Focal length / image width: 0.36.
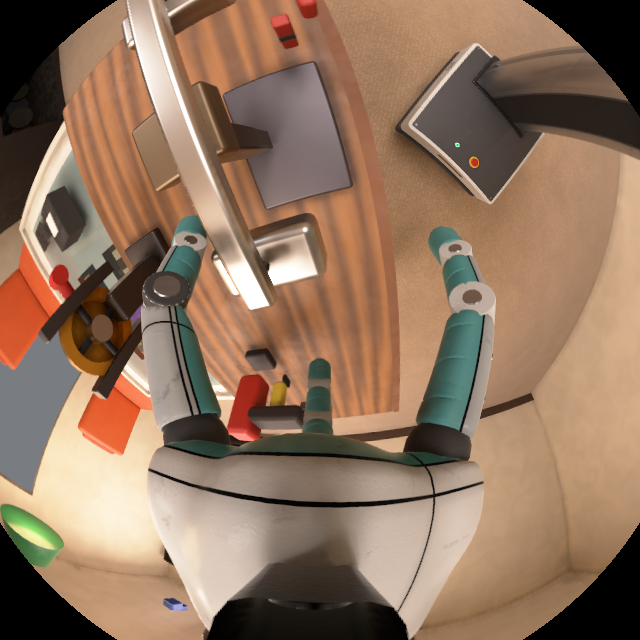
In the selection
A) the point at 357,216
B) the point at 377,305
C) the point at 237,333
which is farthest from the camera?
the point at 237,333

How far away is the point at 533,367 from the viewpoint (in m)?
1.866

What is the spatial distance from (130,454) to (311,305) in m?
3.690

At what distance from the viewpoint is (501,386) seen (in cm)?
210.5

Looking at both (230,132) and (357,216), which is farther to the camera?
(357,216)

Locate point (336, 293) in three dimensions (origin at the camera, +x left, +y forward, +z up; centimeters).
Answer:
(-2.7, 37.8, 4.4)

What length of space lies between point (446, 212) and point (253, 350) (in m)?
1.118

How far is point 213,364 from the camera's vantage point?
1.768 feet

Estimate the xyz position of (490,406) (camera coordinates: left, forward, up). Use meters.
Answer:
(-2.448, 2.474, -1.242)

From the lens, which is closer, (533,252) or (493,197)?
(493,197)

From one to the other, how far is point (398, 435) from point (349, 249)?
309.0 centimetres

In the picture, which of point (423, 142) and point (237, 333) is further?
point (423, 142)

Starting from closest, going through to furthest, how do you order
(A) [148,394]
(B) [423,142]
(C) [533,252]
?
1. (B) [423,142]
2. (C) [533,252]
3. (A) [148,394]

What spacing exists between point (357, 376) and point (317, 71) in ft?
1.901

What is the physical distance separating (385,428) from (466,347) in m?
3.198

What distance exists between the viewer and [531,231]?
918 mm

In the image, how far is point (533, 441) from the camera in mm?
1830

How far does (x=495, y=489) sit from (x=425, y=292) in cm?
276.2

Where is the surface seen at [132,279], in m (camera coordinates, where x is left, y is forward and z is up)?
(0.282, 0.258, 0.061)

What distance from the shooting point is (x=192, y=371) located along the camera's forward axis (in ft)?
0.178

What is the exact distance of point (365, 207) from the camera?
279 millimetres

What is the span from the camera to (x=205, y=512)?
22 millimetres

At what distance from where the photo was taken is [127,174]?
8.78 inches
